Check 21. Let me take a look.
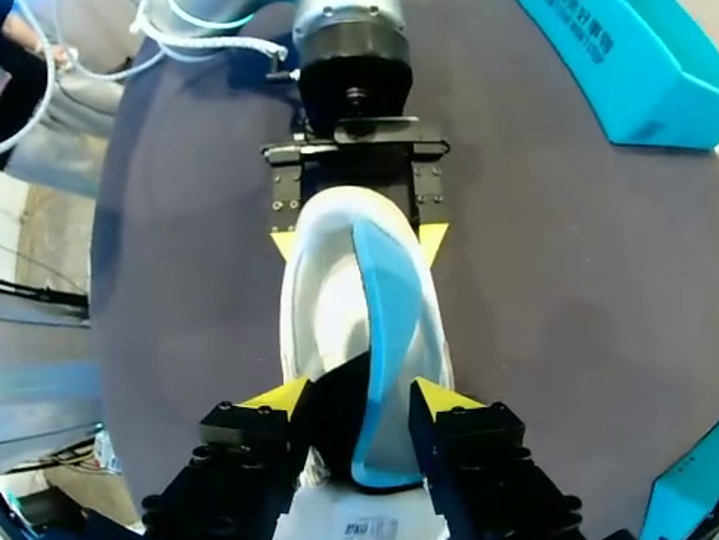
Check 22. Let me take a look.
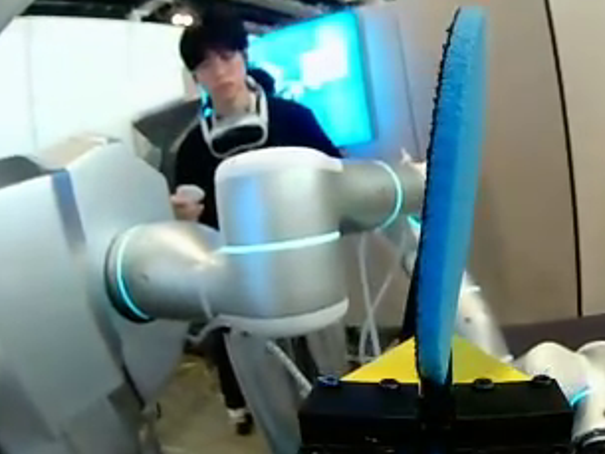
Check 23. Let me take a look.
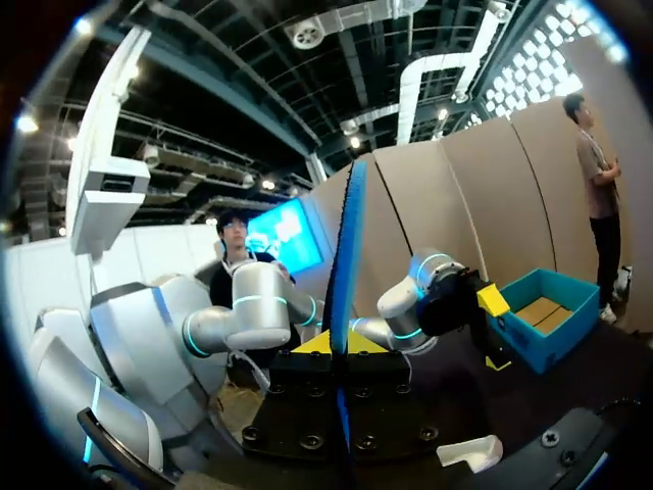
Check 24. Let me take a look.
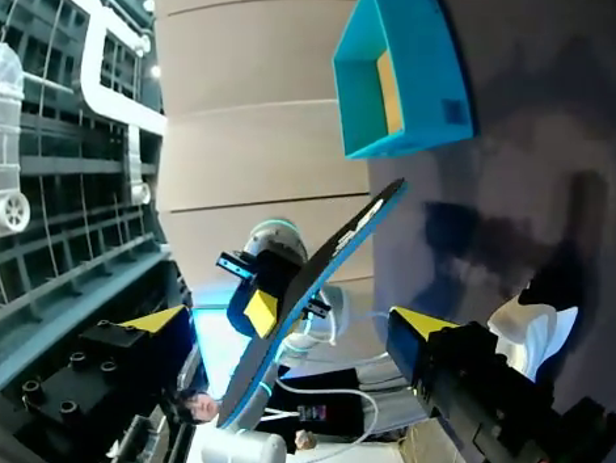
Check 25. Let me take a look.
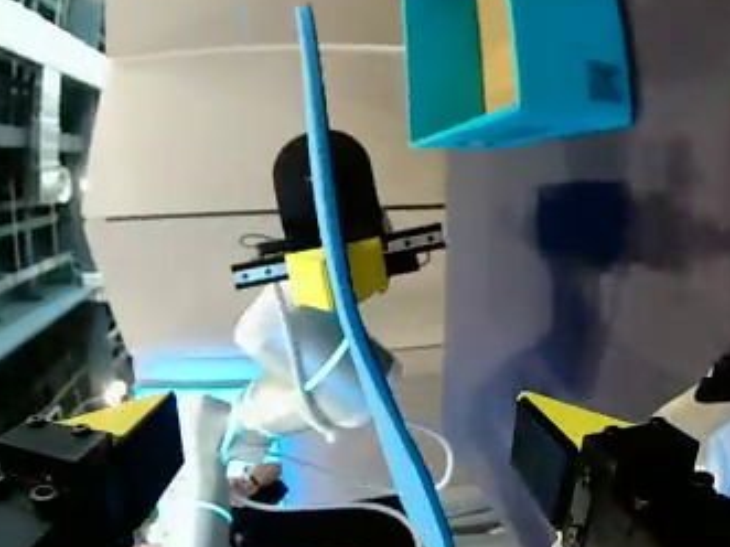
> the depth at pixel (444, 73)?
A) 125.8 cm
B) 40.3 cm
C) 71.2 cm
C)
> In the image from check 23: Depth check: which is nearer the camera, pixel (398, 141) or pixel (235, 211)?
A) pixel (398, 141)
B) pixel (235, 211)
B)
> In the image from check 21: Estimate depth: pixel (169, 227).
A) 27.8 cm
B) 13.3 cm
A)
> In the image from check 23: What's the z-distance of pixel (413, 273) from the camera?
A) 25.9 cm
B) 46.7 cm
B)
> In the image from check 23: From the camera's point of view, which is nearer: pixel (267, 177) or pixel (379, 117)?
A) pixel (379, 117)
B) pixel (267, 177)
A)
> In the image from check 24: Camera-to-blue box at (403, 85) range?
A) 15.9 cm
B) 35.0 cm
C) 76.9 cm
B)
